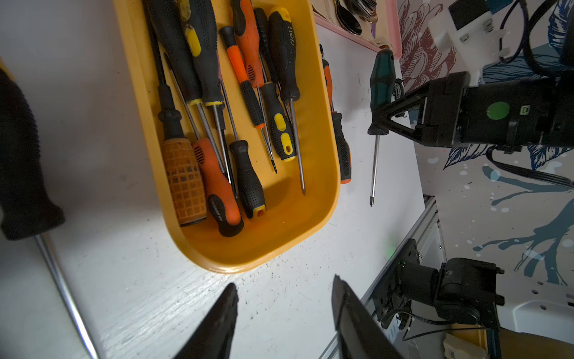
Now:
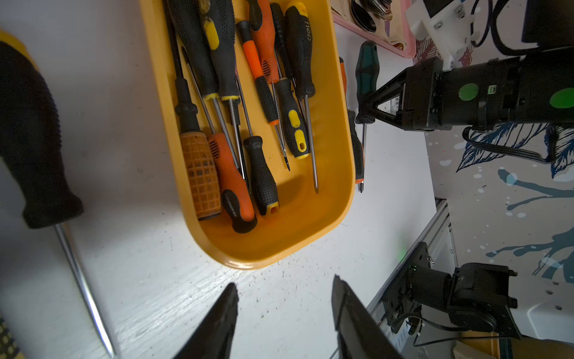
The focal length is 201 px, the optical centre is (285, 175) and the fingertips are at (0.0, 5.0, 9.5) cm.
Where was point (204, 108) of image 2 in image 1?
[188, 113]
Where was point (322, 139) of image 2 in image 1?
[308, 141]
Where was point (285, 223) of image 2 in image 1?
[273, 225]
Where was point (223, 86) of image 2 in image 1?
[207, 92]
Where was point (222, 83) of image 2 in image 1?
[206, 89]
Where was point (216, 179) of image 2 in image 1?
[201, 184]
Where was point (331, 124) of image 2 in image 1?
[317, 127]
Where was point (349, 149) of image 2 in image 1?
[333, 150]
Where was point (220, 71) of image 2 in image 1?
[203, 77]
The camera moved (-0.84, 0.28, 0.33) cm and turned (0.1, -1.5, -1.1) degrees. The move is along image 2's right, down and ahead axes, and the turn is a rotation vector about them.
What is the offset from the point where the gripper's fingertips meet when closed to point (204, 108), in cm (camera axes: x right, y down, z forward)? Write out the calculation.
Same point in image 1: (188, 113)
Lens distortion: small
With the camera's turn undone = (188, 113) rotated by (-0.1, 1.5, 1.1) degrees = (196, 112)
Disparity in x = 196 - 204 = -8 px, too small to triangulate
Depth ~ 17.4 cm
Right of the camera ~ -7.0 cm
Down from the camera ~ -5.5 cm
From the fingertips = (right, down, depth) - fingertips = (-7.0, -5.5, 17.4) - (0.0, 5.0, 9.5) = (-7.0, -10.5, 7.9) cm
Is that point where the fingertips would close? no
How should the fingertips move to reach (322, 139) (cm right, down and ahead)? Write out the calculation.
Same point in image 1: (308, 141)
Lens distortion: small
With the camera's turn undone = (308, 141) rotated by (-0.1, 1.5, 1.1) degrees = (314, 142)
Disparity in x = 314 - 322 = -8 px, too small to triangulate
Depth ~ 21.4 cm
Right of the camera = (x - centre x) * depth / focal length = (322 - 285) * 21.4 / 201 = 3.9 cm
Down from the camera = (y - centre y) * depth / focal length = (139 - 175) * 21.4 / 201 = -3.8 cm
From the fingertips = (right, down, depth) - fingertips = (3.9, -3.8, 21.4) - (0.0, 5.0, 9.5) = (3.9, -8.8, 11.9) cm
Is that point where the fingertips would close? no
